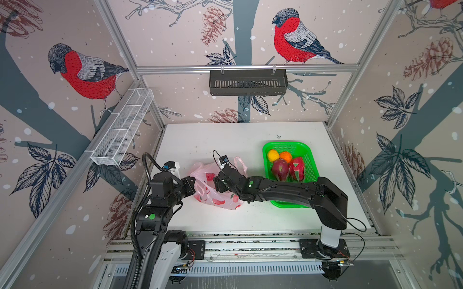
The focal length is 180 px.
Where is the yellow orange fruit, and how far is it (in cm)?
(273, 155), 99.0 cm
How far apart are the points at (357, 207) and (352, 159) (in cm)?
28.8
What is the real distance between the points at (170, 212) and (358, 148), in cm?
101.8
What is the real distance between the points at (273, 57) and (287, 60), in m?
0.080
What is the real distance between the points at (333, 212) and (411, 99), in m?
0.574
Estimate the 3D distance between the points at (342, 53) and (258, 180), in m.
0.824
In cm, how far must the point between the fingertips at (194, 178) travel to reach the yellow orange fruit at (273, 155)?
46.2
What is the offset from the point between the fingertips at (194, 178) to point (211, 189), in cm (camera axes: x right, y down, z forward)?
7.2, 4.6, 0.0
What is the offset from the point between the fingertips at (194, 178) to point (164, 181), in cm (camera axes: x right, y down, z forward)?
-3.8, -3.9, -21.8
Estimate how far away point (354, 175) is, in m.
1.031
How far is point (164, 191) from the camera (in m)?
0.531
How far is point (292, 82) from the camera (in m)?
1.058
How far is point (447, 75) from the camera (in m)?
0.547
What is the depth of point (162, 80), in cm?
103.2
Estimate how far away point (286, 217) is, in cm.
83.5
